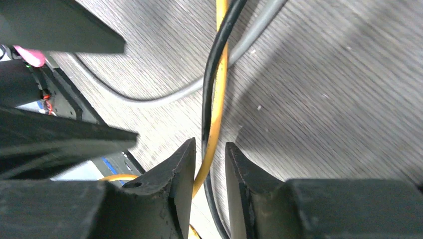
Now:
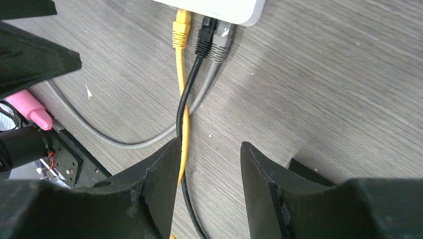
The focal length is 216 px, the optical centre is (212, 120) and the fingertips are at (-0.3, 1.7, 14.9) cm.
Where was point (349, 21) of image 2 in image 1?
out of view
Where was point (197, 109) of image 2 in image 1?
[244, 57]
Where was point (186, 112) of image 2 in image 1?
[224, 62]
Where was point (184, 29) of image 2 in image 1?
out of view
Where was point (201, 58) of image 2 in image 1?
out of view
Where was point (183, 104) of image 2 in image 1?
[218, 52]
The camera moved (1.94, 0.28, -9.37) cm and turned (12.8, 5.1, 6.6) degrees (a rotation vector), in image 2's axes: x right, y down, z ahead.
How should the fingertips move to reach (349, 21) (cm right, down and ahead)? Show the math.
Match in image 1: out of view, so can't triangulate
Estimated depth ≈ 14.6 cm
Right of the camera ≈ 9.4 cm
Down from the camera ≈ -6.8 cm
From the fingertips = (right, down, depth) - fingertips = (9.4, -6.8, 14.6) - (-0.3, 1.7, 14.9) = (9.7, -8.5, -0.3) cm
If I closed now, would that point be between the fingertips? no
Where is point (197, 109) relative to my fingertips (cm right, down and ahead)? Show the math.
Match in image 1: (244, 57)
Lens distortion: small
With the camera's turn undone = (244, 57) rotated by (-12.8, -5.1, -6.6) degrees = (219, 105)
Disparity in x = 219 - 197 = 22 px
Pixels from centre = 219 - 212 = 7 px
Depth = (focal length × move right - pixels from centre × move ahead) / disparity = (216 × 1.94 - 7 × (-9.37)) / 22 = (419.04 - (-65.59)) / 22 = 484.63 / 22 = 22.0 cm
Right of the camera = (x - centre x) × depth / focal length = (197 - 212) × 22.0 / 216 = -1.5 cm
Down from the camera = (y - centre y) × depth / focal length = (109 - 120) × 22.0 / 216 = -1.1 cm
From the fingertips = (right, down, depth) - fingertips = (-1.5, -1.1, 22.0) - (-0.3, 1.7, 14.9) = (-1.2, -2.8, 7.1) cm
If I closed now, would that point be between the fingertips? no
